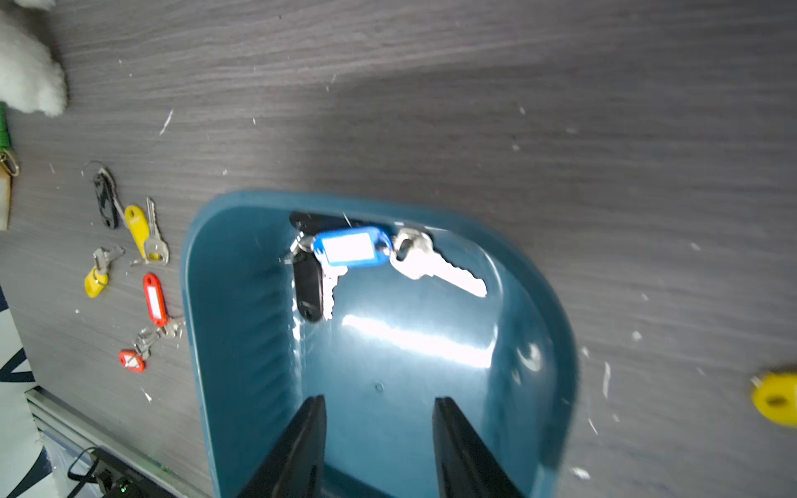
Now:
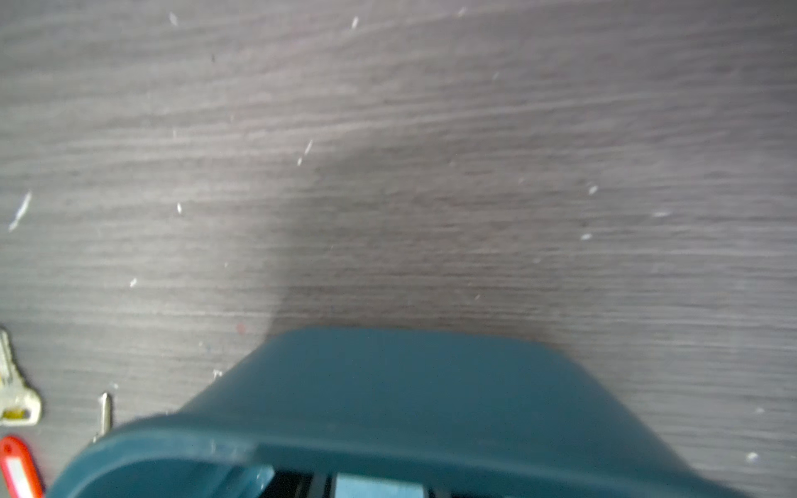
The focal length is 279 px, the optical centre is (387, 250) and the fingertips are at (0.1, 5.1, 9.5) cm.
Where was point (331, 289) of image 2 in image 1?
[341, 181]
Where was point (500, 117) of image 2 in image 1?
[459, 55]
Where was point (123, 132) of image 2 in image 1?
[226, 68]
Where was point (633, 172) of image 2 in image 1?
[551, 97]
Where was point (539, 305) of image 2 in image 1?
[480, 200]
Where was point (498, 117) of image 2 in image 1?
[458, 55]
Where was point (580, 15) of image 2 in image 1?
out of view
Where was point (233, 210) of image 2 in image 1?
[285, 123]
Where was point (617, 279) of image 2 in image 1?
[536, 182]
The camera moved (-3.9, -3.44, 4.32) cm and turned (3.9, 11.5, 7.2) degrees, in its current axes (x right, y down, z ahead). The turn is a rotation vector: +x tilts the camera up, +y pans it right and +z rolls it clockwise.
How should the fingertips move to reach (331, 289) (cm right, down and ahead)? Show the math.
In image 1: (341, 181)
Lens distortion: small, but non-square pixels can throw off triangulation
Depth by eye ~ 11.0 cm
Right of the camera = (x - centre x) * depth / focal length = (331 - 387) * 11.0 / 279 = -2.2 cm
Down from the camera = (y - centre y) * depth / focal length = (289 - 250) * 11.0 / 279 = 1.5 cm
From the fingertips = (right, down, depth) - fingertips = (-2.2, 1.5, 11.0) - (0.1, 5.1, 9.5) = (-2.3, -3.6, 1.5) cm
Between the fingers? no
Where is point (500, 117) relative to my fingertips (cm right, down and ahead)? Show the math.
In image 1: (459, 55)
Lens distortion: small
Without the rotation = (459, 55) rotated by (-3.9, -11.5, -7.2) degrees = (378, 82)
Disparity in x = 378 - 500 = -122 px
Pixels from centre = 378 - 387 = -9 px
Depth = (focal length * move right - pixels from centre * move ahead) / disparity = (279 * (-3.9) - (-9) * 4.32) / (-122) = (-1088.1 - (-38.88)) / (-122) = -1049.22 / (-122) = 8.6 cm
Right of the camera ~ 3.5 cm
Down from the camera ~ -3.8 cm
From the fingertips = (right, down, depth) - fingertips = (3.5, -3.8, 8.6) - (0.1, 5.1, 9.5) = (3.4, -8.9, -0.9) cm
Between the fingers? no
